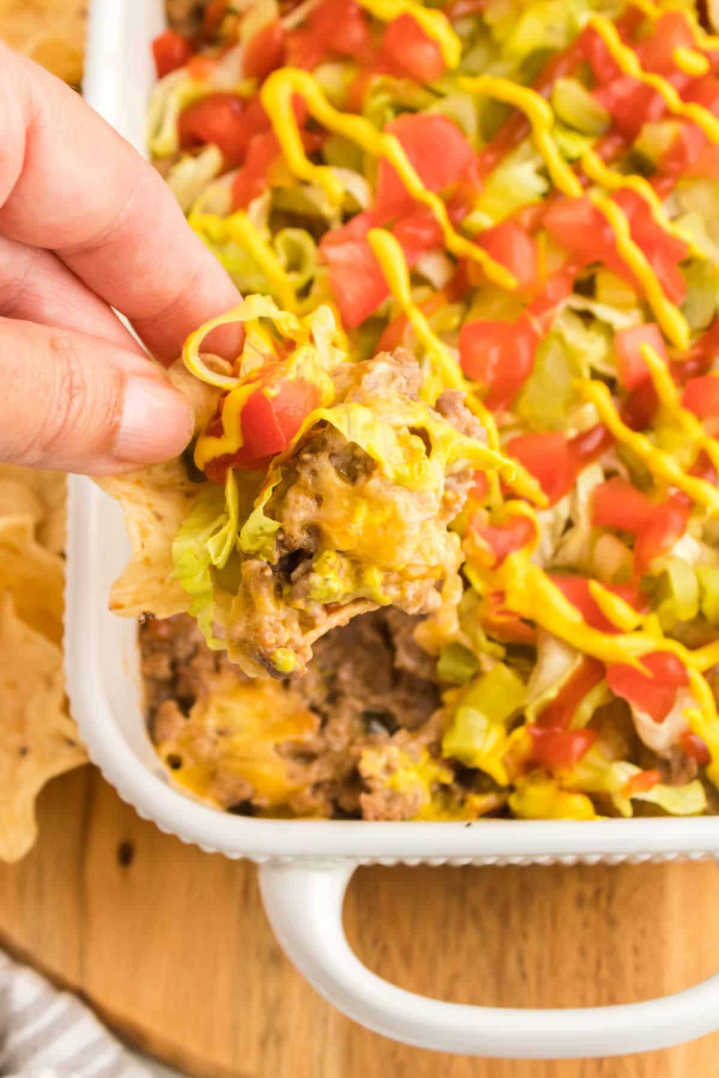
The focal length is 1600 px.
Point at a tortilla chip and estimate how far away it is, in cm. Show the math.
Position in the image: (156, 517)
Edge pixels: (137, 617), (180, 360)
Size in the image = sqrt((180 - 137)^2 + (617 - 360)^2) = 261 px
True size: about 4.3 cm
Depth = focal length * true size / size in the image = 1600 * 4.3 / 261 = 26.4 cm
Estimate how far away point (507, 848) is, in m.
0.29
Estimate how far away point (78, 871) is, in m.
0.33
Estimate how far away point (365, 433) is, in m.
0.24
